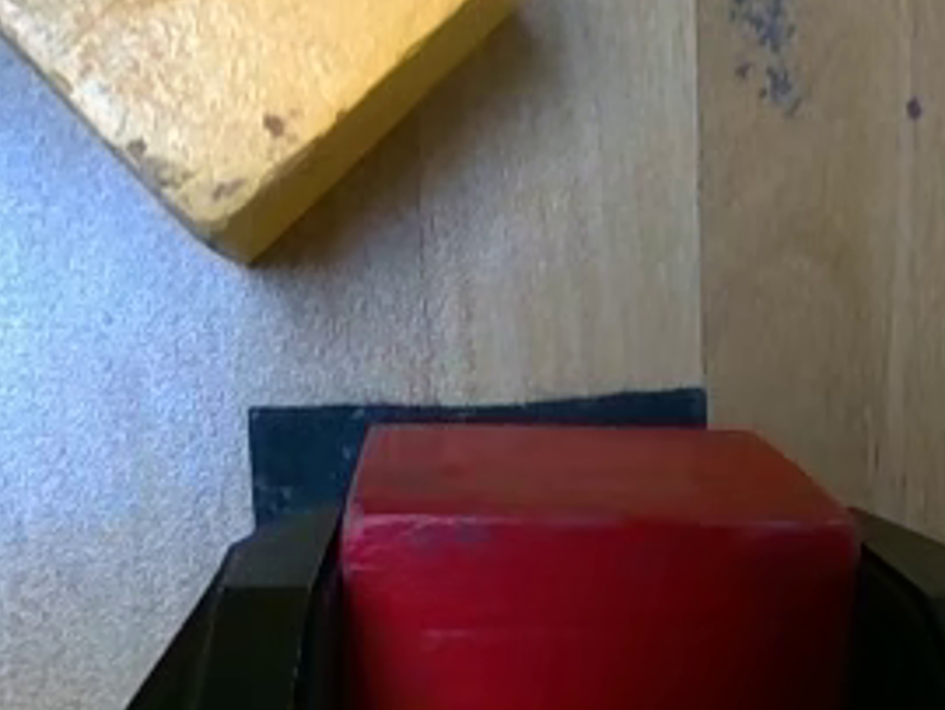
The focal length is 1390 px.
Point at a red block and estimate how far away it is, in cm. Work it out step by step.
Location: (596, 617)
Edge pixels: (351, 701), (838, 701)
Size in the image = 838 - 351 = 487 px
True size ≈ 3.9 cm
Depth = focal length * true size / size in the image = 1390 * 3.9 / 487 = 11.1 cm
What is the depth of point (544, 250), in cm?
14.8
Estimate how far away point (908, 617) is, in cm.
10.8
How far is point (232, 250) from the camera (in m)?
0.126
